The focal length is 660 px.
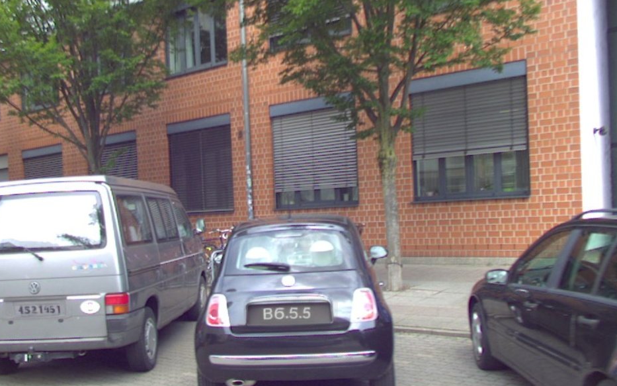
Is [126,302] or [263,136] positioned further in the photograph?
[263,136]

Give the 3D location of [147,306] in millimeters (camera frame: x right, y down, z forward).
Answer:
(-1612, 1103, 6411)

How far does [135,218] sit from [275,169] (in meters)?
9.85

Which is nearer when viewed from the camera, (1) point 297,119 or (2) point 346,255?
(2) point 346,255

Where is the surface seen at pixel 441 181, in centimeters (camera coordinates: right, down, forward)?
(270, -22, 1411)

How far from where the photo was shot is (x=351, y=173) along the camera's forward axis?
15273mm

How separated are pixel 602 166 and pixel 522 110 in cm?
219

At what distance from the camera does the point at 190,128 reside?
58.0 ft

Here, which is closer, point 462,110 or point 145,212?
point 145,212

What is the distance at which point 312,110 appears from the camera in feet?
51.7

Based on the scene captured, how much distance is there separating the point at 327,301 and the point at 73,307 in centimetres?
240

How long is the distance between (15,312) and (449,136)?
10110 millimetres

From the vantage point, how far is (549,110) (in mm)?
12865

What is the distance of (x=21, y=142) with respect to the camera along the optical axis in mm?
22167

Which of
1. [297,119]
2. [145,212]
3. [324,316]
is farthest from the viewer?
[297,119]

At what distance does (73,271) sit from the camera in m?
5.76

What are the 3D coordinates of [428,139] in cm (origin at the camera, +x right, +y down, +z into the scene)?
(244, -107, 1424)

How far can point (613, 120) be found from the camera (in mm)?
14884

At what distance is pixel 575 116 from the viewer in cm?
1264

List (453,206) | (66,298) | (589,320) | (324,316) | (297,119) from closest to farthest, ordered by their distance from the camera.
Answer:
(589,320) < (324,316) < (66,298) < (453,206) < (297,119)

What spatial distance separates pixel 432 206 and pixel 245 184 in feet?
16.3

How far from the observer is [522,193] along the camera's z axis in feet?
43.5

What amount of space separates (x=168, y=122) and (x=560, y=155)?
33.3 feet
